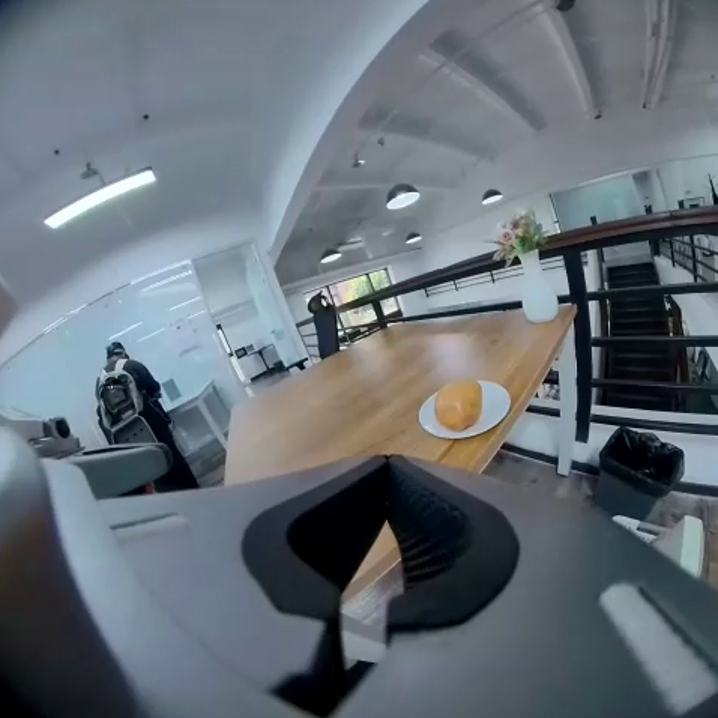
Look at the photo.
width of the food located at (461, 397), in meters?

about 0.069 meters

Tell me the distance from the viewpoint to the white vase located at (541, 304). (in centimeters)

about 57.2 centimeters

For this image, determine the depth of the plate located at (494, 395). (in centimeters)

about 36.1 centimeters

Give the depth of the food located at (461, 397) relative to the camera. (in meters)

about 0.315 meters

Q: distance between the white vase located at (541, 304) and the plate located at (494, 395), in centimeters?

about 39.0 centimeters

